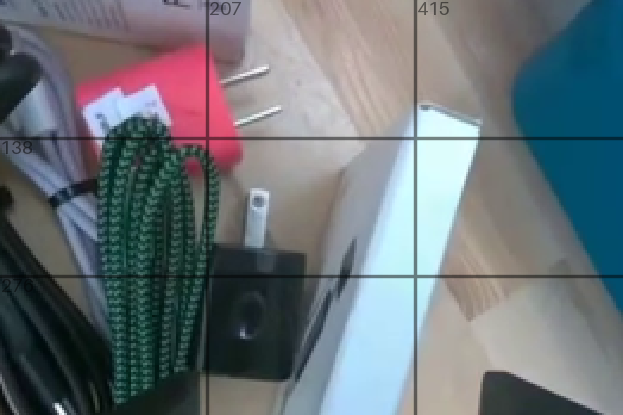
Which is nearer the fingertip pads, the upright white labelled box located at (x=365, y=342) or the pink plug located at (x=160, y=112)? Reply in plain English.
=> The jaws are nearer to one of the upright white labelled box located at (x=365, y=342) and the pink plug located at (x=160, y=112), namely the upright white labelled box.
